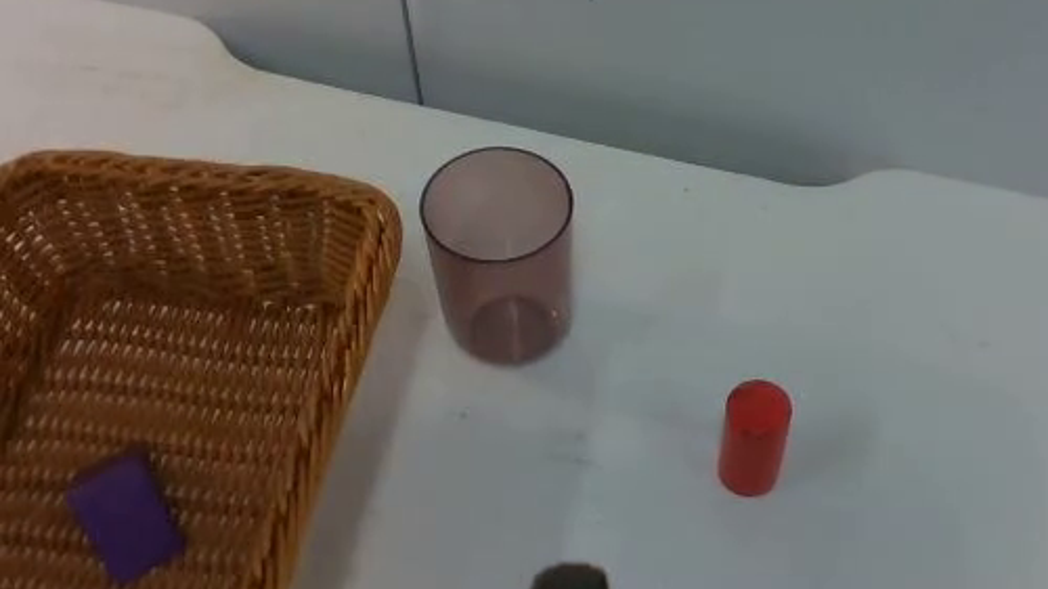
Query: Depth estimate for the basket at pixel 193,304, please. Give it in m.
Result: Estimated at 0.65m.
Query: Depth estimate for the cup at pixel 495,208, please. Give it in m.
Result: Estimated at 0.62m.
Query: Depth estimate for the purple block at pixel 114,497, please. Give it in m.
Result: Estimated at 0.56m.
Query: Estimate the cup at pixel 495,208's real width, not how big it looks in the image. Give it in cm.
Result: 6cm
